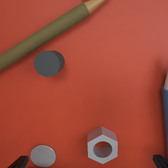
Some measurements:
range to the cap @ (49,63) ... 10.0 centimetres.
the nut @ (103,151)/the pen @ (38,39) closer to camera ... The pen.
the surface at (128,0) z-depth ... 10.6 centimetres.
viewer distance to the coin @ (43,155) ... 14.0 centimetres.
